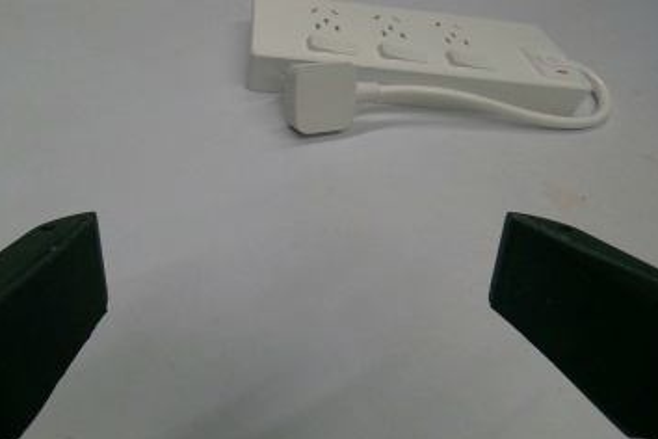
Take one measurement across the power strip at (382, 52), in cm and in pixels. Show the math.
Physical size ≈ 20.8 cm
Edge pixels: (252, 42), (578, 69)
Size in the image = √((578 - 252)² + (69 - 42)²) = 327 px
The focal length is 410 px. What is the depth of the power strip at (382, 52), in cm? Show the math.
Distance = focal length × physical size / size in the image = 410 × 20.8 / 327 = 26.1 cm
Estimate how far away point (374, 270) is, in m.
0.170
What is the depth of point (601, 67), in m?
0.319
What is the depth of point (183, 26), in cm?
29.0
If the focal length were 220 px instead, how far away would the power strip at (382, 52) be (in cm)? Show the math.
Distance = focal length × physical size / size in the image = 220 × 20.8 / 327 = 14.0 cm
